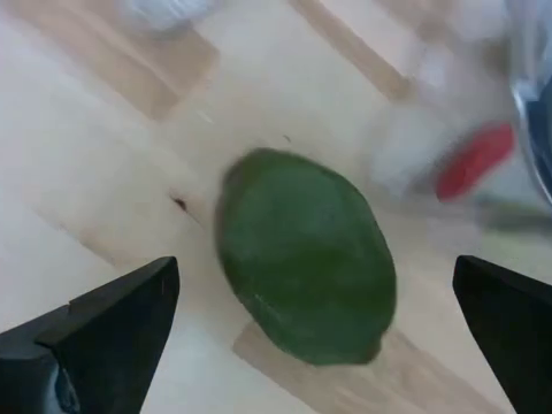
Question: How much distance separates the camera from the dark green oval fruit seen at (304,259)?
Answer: 10.8 cm.

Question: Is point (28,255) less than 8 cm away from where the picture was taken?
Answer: No

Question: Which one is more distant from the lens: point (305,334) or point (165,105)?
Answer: Point (165,105) is farther.

